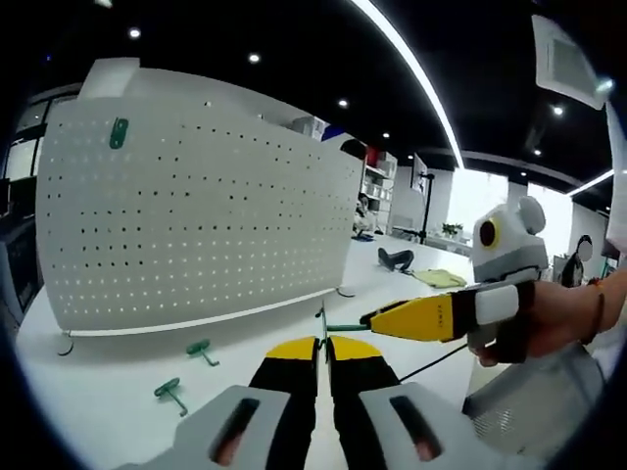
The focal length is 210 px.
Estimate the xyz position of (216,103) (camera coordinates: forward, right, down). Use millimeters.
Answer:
(2099, -1390, -1849)

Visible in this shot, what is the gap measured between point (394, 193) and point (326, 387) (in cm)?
554.8

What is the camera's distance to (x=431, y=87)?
1.652 m

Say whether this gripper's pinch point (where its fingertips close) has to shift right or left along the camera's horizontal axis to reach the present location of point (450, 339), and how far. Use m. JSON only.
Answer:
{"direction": "right", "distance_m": 0.081}

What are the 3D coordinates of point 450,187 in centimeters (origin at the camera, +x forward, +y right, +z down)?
(473.2, 360.9, -143.7)

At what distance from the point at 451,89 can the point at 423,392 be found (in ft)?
11.769

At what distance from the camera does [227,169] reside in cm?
29.8

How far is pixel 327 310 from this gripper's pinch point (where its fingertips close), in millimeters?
356

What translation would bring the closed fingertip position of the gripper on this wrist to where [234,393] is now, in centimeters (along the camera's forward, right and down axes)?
(-7.4, -2.5, 0.0)

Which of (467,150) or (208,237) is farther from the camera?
(467,150)

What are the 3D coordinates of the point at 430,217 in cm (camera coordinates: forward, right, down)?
(502.7, 303.8, -59.6)

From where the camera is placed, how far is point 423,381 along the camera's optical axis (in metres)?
0.243

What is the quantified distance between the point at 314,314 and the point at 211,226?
0.917ft

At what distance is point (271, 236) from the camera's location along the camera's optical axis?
1.290 ft

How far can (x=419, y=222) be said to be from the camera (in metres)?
4.679

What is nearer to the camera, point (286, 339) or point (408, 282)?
point (286, 339)

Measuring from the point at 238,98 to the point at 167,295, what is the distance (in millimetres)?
3083

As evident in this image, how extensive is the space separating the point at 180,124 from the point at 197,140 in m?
0.039

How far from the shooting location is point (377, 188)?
427.3 centimetres

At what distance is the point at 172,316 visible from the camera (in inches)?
10.82

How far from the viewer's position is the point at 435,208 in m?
4.974

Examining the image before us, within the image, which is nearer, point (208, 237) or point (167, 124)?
point (167, 124)

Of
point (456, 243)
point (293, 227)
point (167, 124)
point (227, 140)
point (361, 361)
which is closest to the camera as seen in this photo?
point (361, 361)

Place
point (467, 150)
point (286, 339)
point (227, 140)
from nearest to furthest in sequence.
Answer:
1. point (227, 140)
2. point (286, 339)
3. point (467, 150)

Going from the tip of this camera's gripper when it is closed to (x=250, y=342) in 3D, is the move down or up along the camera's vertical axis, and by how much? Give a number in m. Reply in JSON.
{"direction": "down", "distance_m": 0.123}

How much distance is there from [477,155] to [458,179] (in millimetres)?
1067

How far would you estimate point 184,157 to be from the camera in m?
0.241
